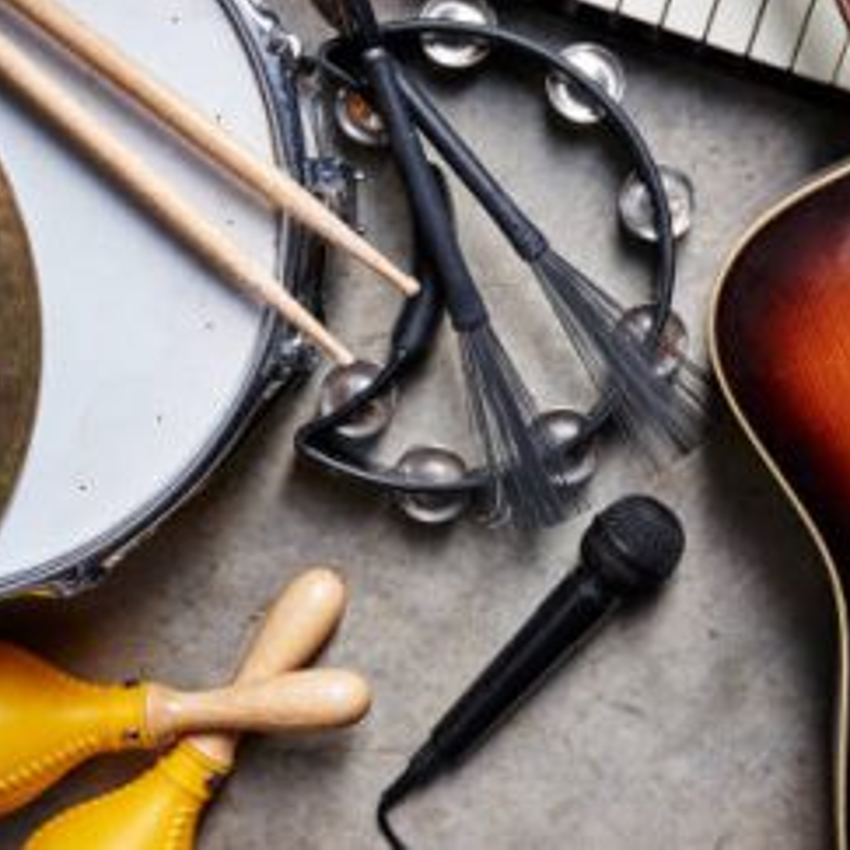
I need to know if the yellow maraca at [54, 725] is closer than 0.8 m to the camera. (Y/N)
N
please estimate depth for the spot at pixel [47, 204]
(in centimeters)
approximately 128.6 cm
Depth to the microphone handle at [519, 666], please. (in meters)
approximately 1.406 m
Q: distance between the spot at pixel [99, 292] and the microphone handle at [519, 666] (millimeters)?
approximately 312 mm
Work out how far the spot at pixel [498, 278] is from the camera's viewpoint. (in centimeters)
approximately 145.0 cm
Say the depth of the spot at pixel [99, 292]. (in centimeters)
approximately 128.4 cm
